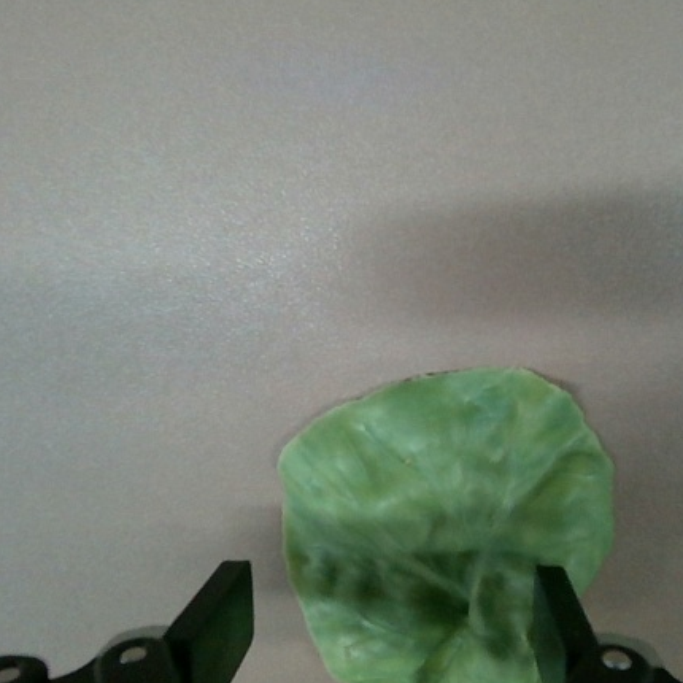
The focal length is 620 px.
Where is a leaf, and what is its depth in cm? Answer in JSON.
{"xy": [445, 485], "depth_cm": 16.7}
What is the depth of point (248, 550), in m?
0.180
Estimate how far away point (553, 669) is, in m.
0.129
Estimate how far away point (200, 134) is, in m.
0.159
